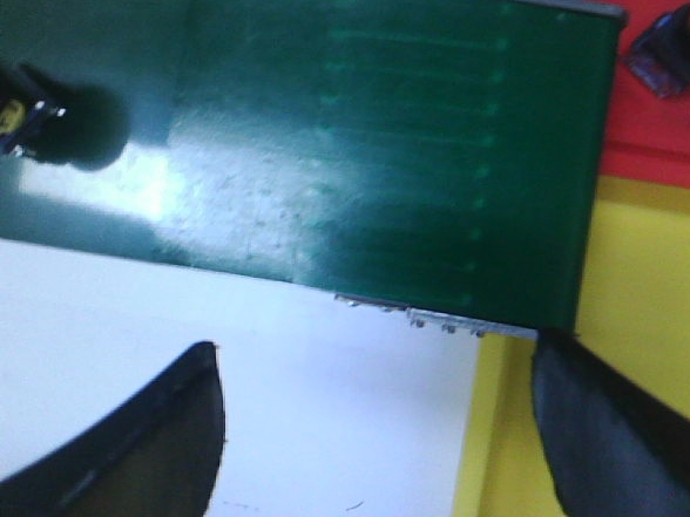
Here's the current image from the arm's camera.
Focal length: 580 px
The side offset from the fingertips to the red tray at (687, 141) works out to 17.2 cm to the right.
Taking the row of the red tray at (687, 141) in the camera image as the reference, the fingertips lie below it.
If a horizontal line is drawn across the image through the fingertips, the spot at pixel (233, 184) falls above it.
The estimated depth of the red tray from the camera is 32.6 cm.
